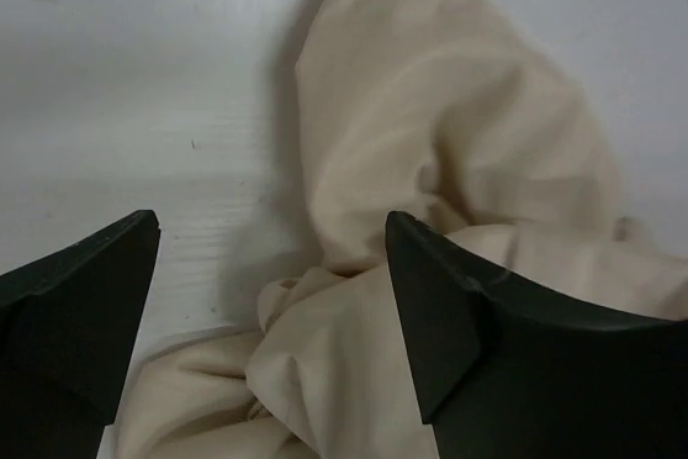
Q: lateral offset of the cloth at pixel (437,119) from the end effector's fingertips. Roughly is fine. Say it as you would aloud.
seven centimetres right
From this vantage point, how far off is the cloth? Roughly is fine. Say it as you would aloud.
twenty-two centimetres
